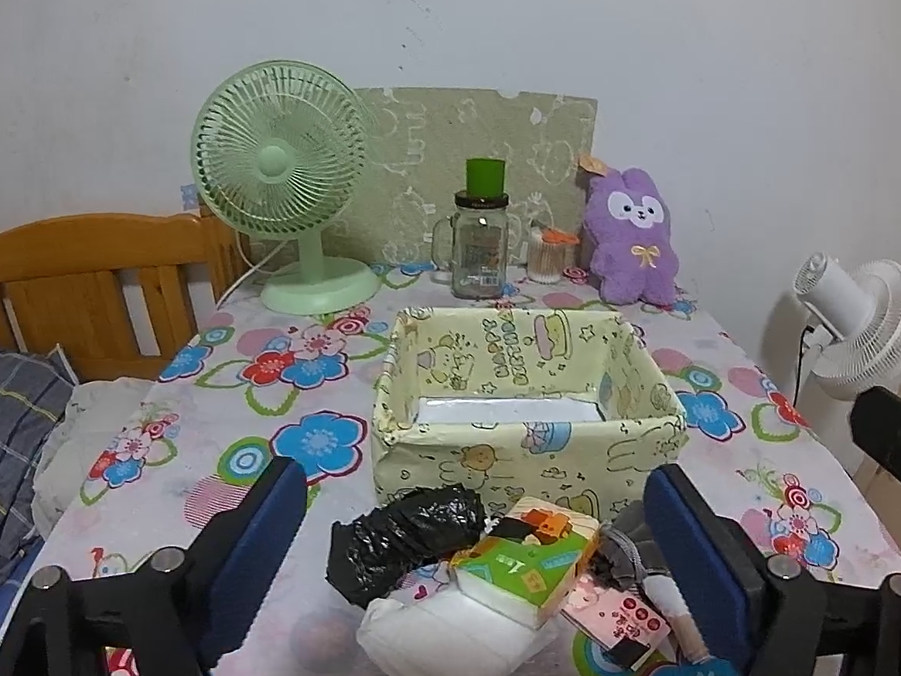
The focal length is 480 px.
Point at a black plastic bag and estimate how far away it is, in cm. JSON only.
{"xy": [427, 524], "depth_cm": 26.9}
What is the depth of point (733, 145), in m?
0.698
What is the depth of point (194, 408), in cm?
41.3
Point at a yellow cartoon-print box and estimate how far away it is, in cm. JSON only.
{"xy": [590, 356], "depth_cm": 41.4}
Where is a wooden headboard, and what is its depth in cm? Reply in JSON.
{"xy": [66, 304], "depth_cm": 71.8}
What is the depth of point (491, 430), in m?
0.264
